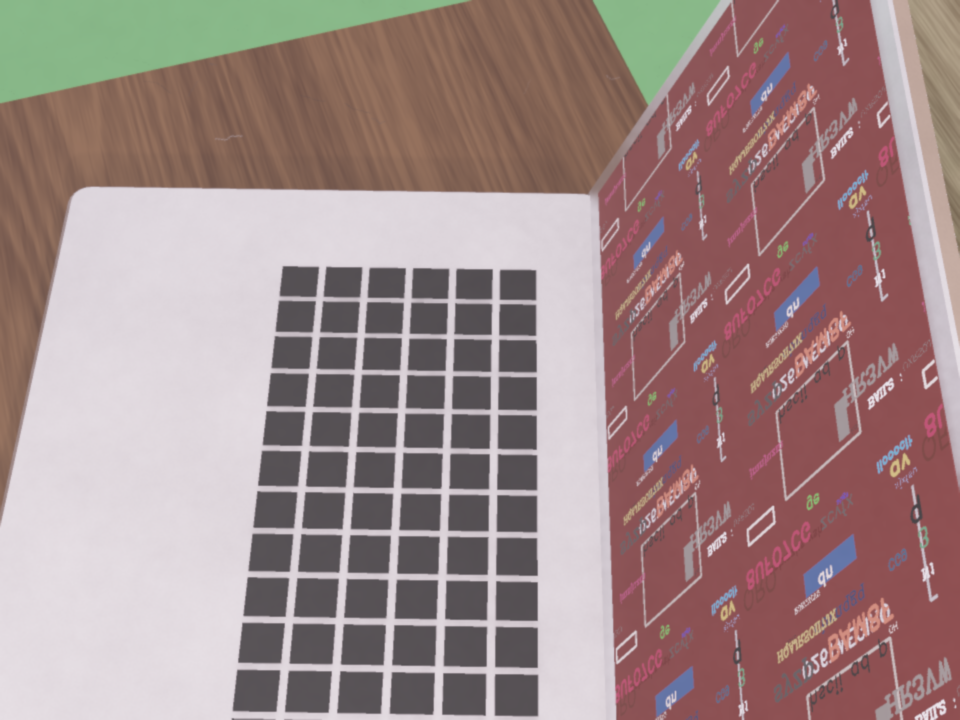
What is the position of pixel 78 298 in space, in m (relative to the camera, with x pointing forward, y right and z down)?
(0.687, -0.173, -0.027)

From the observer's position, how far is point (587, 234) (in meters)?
0.708

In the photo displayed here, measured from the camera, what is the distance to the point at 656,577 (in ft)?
1.846

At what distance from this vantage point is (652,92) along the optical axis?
1.980 m

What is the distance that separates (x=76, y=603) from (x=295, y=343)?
142 mm

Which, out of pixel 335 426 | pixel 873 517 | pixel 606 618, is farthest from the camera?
pixel 335 426

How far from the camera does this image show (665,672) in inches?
21.22

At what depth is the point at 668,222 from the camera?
0.626 meters

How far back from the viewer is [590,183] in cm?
74.2

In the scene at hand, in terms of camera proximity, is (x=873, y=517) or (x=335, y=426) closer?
(x=873, y=517)

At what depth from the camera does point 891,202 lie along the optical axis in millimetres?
470

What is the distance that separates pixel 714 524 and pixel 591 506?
0.104m

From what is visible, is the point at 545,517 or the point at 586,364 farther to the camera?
the point at 586,364

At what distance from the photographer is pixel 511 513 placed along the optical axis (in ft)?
2.049

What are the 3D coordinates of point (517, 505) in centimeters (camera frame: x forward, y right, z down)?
(62.7, 1.5, 5.7)

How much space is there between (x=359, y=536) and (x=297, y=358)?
0.090 m

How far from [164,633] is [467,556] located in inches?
4.64

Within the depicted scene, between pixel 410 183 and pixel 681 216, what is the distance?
17.0cm

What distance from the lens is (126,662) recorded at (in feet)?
1.932

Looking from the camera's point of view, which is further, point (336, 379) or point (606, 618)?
point (336, 379)

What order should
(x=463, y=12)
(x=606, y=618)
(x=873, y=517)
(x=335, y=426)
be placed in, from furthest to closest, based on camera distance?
(x=463, y=12), (x=335, y=426), (x=606, y=618), (x=873, y=517)

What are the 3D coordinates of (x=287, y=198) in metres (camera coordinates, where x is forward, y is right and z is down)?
(0.720, -0.087, -0.073)

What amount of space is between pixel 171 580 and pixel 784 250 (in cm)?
26.3
